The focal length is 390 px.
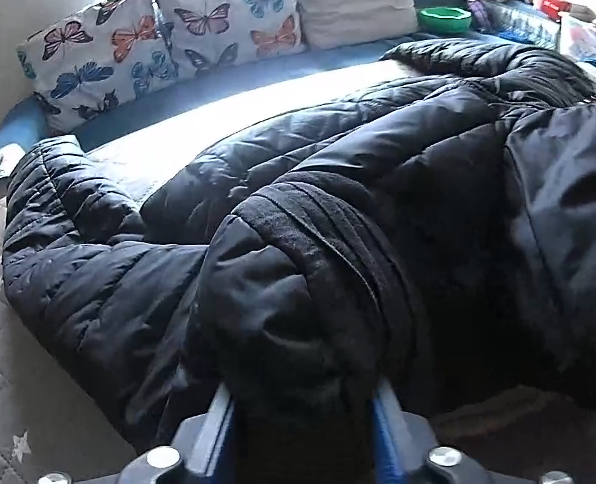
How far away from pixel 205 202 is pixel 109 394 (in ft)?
0.527

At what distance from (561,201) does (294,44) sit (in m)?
1.608

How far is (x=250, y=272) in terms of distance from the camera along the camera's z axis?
0.382ft

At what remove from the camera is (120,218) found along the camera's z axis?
11.29 inches

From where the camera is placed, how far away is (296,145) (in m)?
0.323

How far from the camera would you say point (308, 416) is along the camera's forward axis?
98 millimetres

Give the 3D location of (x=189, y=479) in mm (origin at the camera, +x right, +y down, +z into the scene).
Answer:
(-24, 51, 69)

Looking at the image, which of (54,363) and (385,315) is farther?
(54,363)

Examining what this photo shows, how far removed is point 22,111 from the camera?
1.122 meters

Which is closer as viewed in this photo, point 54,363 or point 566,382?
point 566,382

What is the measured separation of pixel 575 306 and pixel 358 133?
111 millimetres

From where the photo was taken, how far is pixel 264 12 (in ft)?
4.504

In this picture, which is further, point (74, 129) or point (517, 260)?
point (74, 129)

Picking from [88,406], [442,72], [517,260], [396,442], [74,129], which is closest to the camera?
[396,442]

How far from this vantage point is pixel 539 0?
1.332 m

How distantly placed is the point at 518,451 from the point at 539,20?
198.9cm

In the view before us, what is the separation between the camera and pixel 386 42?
5.023 feet

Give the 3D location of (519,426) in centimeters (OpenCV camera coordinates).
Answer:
(12.9, 10.4, 17.7)

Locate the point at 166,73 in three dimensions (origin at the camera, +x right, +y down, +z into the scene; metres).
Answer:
(-0.524, -0.685, 1.381)

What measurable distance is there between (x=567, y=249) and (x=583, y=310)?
22 millimetres

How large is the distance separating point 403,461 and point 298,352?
0.042 meters

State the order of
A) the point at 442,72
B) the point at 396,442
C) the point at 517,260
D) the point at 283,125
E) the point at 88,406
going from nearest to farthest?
the point at 396,442, the point at 517,260, the point at 88,406, the point at 283,125, the point at 442,72

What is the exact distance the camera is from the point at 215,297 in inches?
4.47
